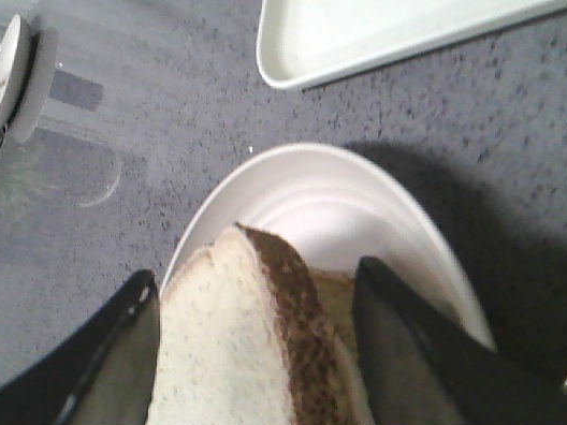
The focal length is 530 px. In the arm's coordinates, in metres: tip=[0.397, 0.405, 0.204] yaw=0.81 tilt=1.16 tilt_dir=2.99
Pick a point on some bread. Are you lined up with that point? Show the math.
Bread: at (249, 358)
Going straight down, the gripper lands at: (487, 340)
Error right in the picture ≈ -0.042 m
Error up in the picture ≈ -0.005 m
Picture right, in the arm's axes = (cos(yaw), sin(yaw)) = (cos(0.81), sin(0.81)) = (0.689, 0.724)
Picture up, in the arm's axes = (-sin(yaw), cos(yaw)) = (-0.724, 0.689)
Move = error right × picture right + error up × picture up = -0.042 × (0.689, 0.724) + (-0.005) × (-0.724, 0.689) = (-0.025, -0.034) m
New position = tip + move = (0.397, 0.405) + (-0.025, -0.034) = (0.372, 0.371) m
Length of the move = √((-0.025)² + (-0.034)²) = 0.042 m
Lined up (within 0.02 m)? 0.042 ≥ 0.02, so no
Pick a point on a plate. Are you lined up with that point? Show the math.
Plate: at (319, 195)
Going straight down, the gripper lands at: (487, 340)
Error right in the picture ≈ -0.054 m
Error up in the picture ≈ 0.064 m
Picture right, in the arm's axes = (cos(yaw), sin(yaw)) = (cos(0.81), sin(0.81)) = (0.689, 0.724)
Picture up, in the arm's axes = (-sin(yaw), cos(yaw)) = (-0.724, 0.689)
Move = error right × picture right + error up × picture up = -0.054 × (0.689, 0.724) + 0.064 × (-0.724, 0.689) = (-0.084, 0.005) m
New position = tip + move = (0.397, 0.405) + (-0.084, 0.005) = (0.313, 0.410) m
Length of the move = √((-0.084)² + 0.005²) = 0.084 m
Lined up (within 0.02 m)? 0.084 ≥ 0.02, so no
